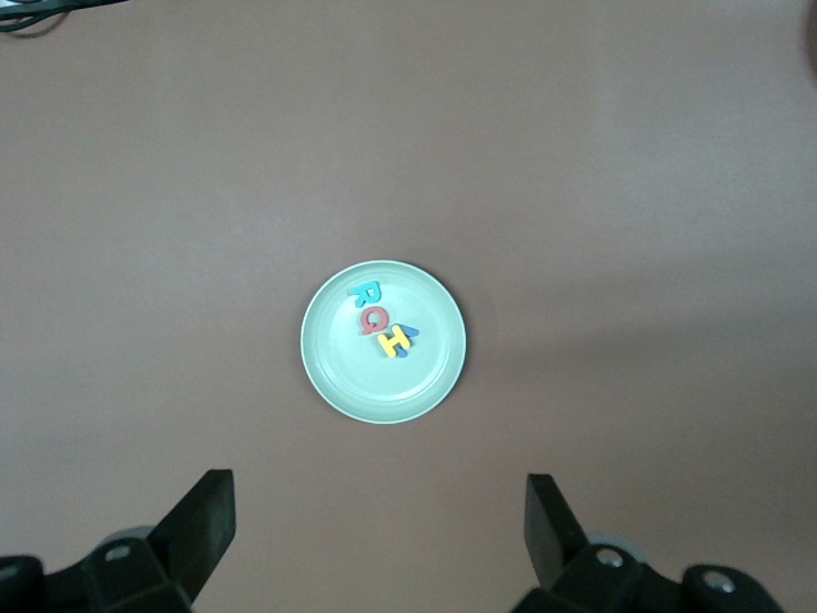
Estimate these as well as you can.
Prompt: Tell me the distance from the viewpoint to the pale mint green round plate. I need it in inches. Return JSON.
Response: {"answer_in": 24.5}

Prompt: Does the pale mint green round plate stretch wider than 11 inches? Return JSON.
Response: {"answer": false}

